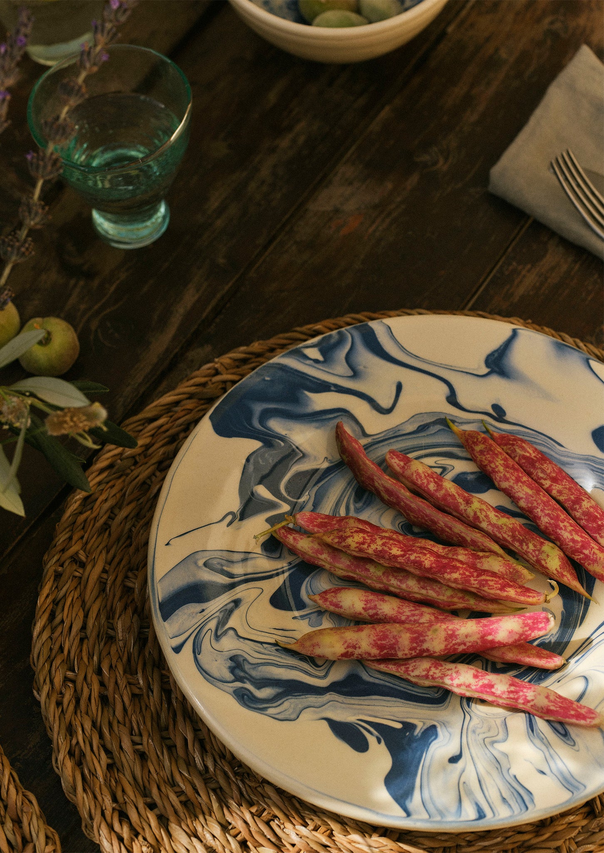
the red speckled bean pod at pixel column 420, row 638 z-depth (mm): 540
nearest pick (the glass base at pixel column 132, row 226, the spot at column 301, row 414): spot at column 301, row 414
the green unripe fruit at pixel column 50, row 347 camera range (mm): 647
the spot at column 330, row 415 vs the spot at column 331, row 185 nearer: spot at column 330, row 415
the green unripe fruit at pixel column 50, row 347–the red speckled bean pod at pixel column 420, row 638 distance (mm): 271
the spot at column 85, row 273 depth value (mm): 703
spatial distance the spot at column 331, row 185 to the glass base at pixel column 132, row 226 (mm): 131
